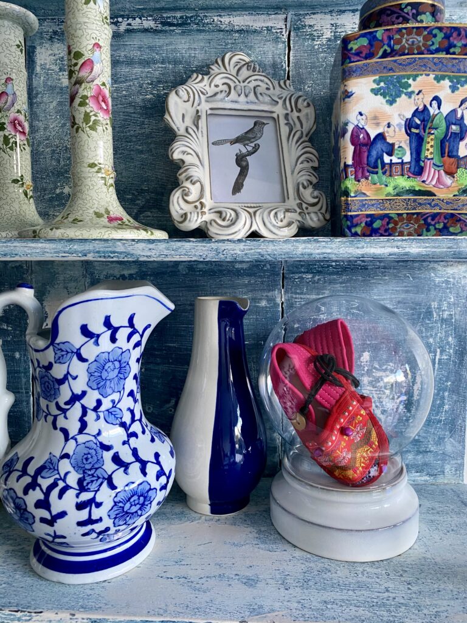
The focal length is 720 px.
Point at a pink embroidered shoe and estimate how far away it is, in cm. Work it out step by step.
Position in the image: (330, 412)
Edges: (287, 343), (372, 482)
Size in the image = sqrt((372 - 287)^2 + (482 - 343)^2) = 163 px
True size: about 12.3 cm
Distance from the camera = focal length * true size / size in the image = 720 * 12.3 / 163 = 54.3 cm
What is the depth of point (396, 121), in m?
0.529
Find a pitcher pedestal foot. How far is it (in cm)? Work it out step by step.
Position in the image: (92, 559)
Edges: (32, 567), (153, 546)
Size in the image = sqrt((153 - 32)^2 + (567 - 546)^2) = 123 px
True size: about 8.8 cm
Distance from the camera = focal length * true size / size in the image = 720 * 8.8 / 123 = 51.5 cm
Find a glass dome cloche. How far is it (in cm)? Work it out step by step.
Position in the image: (346, 414)
Edges: (339, 295), (356, 560)
Size in the image = sqrt((356 - 339)^2 + (560 - 295)^2) = 266 px
True size: about 20.9 cm
Distance from the camera = focal length * true size / size in the image = 720 * 20.9 / 266 = 56.6 cm
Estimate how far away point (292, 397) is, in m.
0.547
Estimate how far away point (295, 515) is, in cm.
54.2
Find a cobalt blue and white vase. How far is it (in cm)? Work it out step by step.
Position in the image: (219, 414)
Edges: (217, 513), (219, 299)
Size in the image = sqrt((219 - 217)^2 + (513 - 299)^2) = 214 px
True size: about 17.3 cm
Distance from the camera = focal length * true size / size in the image = 720 * 17.3 / 214 = 58.2 cm
